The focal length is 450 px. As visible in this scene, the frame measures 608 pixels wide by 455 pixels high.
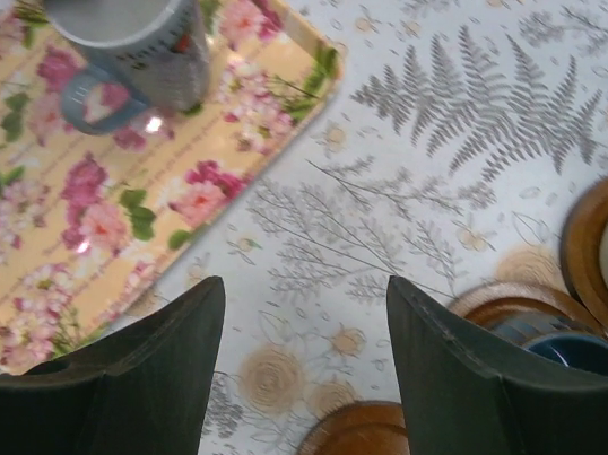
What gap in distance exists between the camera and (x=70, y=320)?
0.965 ft

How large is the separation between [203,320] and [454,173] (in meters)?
0.212

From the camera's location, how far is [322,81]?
295mm

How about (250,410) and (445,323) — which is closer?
(445,323)

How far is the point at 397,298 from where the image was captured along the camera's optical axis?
0.132 m

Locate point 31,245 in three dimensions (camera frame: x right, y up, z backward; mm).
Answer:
(-186, -12, -302)

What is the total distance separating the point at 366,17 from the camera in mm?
301

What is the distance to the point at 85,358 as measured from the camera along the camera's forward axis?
0.264 ft

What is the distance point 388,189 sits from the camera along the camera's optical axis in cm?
28.6

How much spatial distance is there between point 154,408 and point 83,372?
0.018m

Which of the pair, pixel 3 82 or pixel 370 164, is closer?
pixel 370 164

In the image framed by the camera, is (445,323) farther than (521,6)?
No

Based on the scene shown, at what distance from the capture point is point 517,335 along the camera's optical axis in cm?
21.2

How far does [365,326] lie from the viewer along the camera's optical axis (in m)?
0.278

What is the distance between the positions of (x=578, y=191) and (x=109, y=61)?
0.278 meters

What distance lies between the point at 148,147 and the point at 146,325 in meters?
0.225

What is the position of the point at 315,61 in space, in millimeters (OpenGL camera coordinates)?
(8, 111, -297)

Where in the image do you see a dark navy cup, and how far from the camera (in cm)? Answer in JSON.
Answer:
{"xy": [581, 353], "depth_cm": 22.2}

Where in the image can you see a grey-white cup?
(139,24)
